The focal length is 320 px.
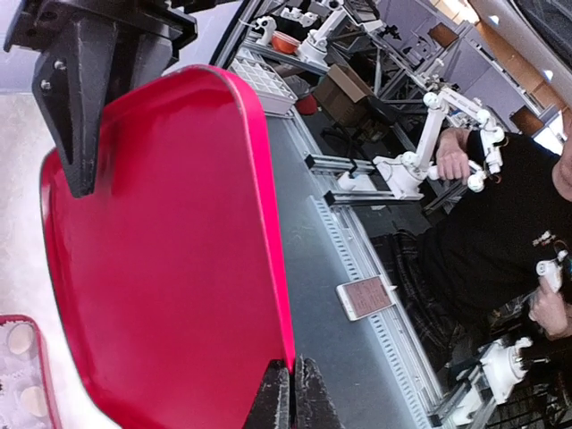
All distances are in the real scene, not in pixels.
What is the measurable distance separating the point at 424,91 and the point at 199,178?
10.837 feet

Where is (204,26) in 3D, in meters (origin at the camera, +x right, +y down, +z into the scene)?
(-0.176, -0.402, 0.576)

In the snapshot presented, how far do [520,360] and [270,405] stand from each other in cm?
89.8

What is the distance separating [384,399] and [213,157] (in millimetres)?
566

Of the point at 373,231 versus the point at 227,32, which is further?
the point at 373,231

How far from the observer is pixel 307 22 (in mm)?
1085

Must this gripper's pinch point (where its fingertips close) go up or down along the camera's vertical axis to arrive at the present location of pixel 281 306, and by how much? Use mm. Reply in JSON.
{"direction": "up", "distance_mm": 25}

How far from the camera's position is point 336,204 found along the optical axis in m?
0.724

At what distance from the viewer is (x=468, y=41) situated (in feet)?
9.112

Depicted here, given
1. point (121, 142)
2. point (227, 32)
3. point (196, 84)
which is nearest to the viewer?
point (196, 84)

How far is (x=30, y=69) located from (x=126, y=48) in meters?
0.587

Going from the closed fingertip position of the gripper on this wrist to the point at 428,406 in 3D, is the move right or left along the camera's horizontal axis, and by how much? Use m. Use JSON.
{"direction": "right", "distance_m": 0.295}

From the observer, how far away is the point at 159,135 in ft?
0.363

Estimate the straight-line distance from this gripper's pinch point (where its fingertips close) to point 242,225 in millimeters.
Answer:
50

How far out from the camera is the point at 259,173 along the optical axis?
3.39 inches

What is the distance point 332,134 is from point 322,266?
6.971 feet

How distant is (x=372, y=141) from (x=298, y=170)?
2.320 metres

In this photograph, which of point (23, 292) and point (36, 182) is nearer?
point (23, 292)

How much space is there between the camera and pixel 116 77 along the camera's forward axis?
0.418 feet

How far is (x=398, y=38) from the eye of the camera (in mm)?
3517

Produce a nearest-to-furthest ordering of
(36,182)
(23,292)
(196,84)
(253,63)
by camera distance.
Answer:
1. (196,84)
2. (23,292)
3. (36,182)
4. (253,63)

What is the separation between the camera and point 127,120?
12.0 centimetres

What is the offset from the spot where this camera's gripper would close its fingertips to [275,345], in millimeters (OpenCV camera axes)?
(-5, -10, 0)

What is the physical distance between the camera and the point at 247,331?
100 mm

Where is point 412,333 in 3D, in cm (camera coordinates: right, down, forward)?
(27.7, 26.1, 62.6)

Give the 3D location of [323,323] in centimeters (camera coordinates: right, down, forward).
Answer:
(6.4, 18.8, 52.3)

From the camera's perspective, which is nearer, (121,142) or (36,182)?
(121,142)
